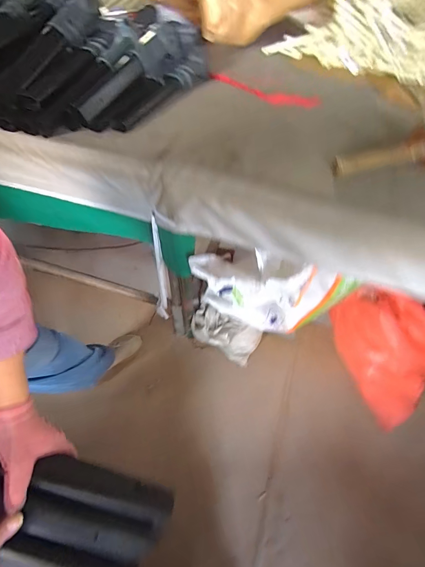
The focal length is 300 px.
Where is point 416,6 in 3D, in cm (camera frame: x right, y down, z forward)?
(83.7, -112.8, 124.4)

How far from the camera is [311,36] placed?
94.9 cm

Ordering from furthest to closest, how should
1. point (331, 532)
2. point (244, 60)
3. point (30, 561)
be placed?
point (244, 60)
point (331, 532)
point (30, 561)

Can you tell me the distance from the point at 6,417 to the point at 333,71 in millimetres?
1160

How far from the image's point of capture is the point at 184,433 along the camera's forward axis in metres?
1.017

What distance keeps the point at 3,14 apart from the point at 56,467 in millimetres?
1065

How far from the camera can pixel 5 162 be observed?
0.781 metres

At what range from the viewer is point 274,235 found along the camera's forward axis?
2.105ft

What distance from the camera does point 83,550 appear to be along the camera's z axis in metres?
0.365

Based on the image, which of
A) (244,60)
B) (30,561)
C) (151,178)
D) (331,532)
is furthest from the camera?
(244,60)

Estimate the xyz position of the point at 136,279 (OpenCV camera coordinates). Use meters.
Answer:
(-0.354, -0.015, 1.454)

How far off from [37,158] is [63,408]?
78.0 centimetres

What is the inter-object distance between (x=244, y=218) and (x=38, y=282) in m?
0.915

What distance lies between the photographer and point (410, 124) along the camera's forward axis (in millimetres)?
742

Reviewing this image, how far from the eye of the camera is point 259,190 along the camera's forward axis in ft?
2.011

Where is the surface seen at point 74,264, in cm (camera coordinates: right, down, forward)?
(-60.2, -8.0, 136.7)

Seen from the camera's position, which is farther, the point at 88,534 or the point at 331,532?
the point at 331,532

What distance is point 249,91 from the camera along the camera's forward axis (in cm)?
81.9

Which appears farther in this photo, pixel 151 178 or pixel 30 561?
pixel 151 178

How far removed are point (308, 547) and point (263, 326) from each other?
66.6 centimetres

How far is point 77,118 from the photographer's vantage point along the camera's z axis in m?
0.697

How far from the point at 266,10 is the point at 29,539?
1.379 metres

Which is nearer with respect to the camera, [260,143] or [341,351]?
[260,143]
